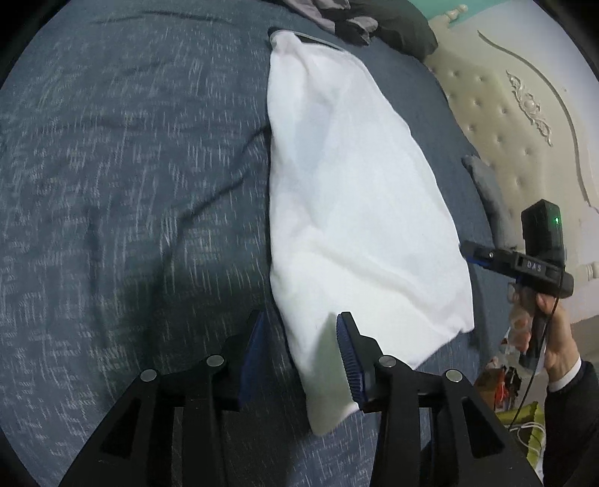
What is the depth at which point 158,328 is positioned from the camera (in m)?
0.10

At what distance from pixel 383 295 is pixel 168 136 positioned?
0.644 ft

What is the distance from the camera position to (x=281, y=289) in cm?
13.6

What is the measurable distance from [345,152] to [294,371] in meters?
0.17

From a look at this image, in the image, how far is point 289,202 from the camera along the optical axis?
0.493 ft

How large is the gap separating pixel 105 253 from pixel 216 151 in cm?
9.8

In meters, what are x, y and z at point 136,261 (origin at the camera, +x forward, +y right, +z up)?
(0.101, -0.089, -0.003)

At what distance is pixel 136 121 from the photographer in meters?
0.11

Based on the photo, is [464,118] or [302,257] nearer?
[302,257]

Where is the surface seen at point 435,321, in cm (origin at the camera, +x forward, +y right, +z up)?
(20.1, 13.6, -6.6)

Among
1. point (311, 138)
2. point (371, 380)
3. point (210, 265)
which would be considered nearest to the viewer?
point (371, 380)

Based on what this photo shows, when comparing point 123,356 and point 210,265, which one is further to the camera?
point 210,265

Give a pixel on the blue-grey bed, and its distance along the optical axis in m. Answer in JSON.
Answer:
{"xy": [131, 187], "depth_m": 0.106}

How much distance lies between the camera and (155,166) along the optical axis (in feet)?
0.38

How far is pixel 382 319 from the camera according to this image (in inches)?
6.48

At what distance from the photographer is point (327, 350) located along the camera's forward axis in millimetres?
135

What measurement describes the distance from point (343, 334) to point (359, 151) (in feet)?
0.53

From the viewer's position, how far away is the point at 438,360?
0.22 meters
